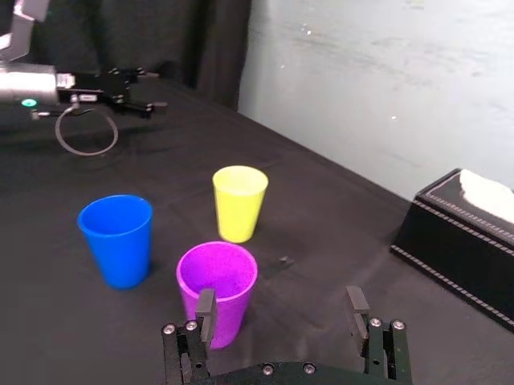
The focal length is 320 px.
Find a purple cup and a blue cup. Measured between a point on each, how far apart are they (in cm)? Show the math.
Purple cup: pixel (222, 266), depth ≈ 29.3 cm
Blue cup: pixel (115, 224), depth ≈ 33.4 cm
Difference in the image plane ≈ 12.4 cm
Depth difference = 33.4 − 29.3 = 4.1 cm
Straight-line distance = √(difference in the image plane² + depth difference²) = √(12.4² + 4.1²) = 13.1 cm
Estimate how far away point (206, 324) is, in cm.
15.5
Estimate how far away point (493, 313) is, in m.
0.343
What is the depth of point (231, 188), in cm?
36.2
